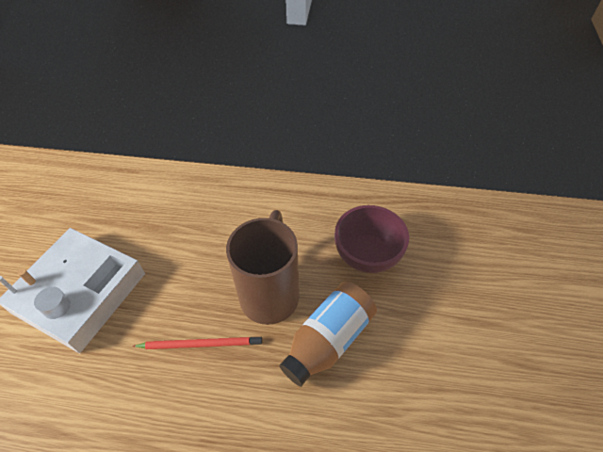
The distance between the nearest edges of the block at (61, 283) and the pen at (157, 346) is 4.7 cm.
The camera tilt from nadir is 36 degrees.
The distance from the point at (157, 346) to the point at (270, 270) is 14.9 cm.
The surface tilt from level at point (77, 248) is 0 degrees.
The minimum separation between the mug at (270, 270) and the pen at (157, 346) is 1.6 cm.
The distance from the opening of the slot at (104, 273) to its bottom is 2.1 cm.
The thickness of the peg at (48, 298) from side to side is 2.8 cm.
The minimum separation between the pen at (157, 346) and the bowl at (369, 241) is 12.7 cm.
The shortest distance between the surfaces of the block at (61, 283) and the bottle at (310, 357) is 20.1 cm.
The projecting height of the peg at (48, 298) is 1.9 cm.
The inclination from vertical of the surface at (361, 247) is 90 degrees.
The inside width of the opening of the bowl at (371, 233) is 7.8 cm.
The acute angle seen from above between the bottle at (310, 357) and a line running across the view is 49 degrees.
